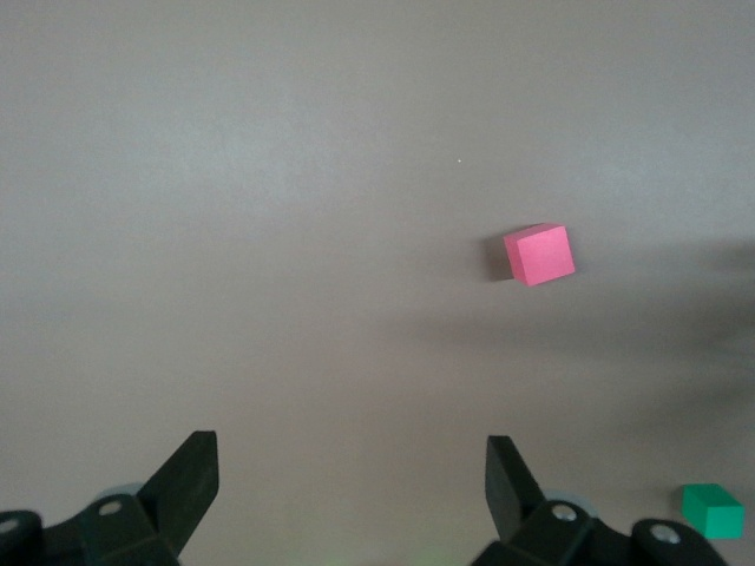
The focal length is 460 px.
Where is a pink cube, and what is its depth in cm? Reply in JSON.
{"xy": [538, 250], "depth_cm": 54.5}
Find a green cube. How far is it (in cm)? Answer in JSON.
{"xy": [711, 509], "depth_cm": 62.3}
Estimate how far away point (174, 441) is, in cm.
65.9
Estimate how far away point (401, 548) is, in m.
0.689
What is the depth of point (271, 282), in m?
0.614
